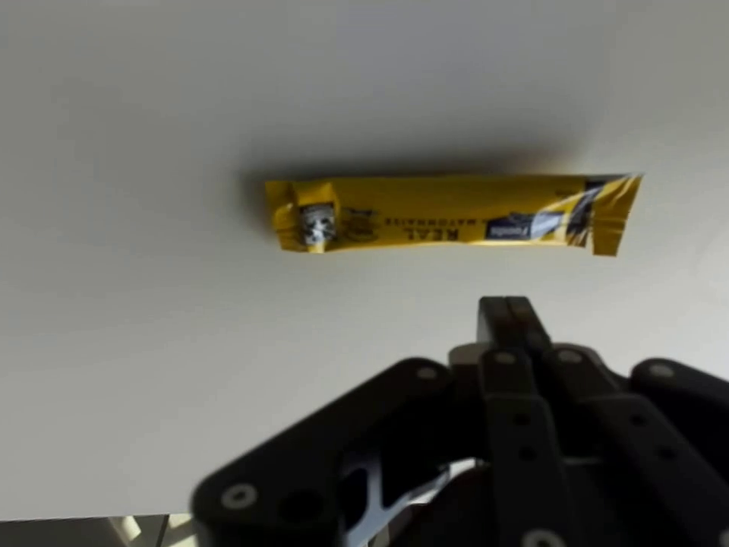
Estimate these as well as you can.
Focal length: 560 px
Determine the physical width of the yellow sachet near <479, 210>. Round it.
2 cm

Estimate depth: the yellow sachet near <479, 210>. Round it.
16 cm

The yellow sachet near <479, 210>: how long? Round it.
11 cm

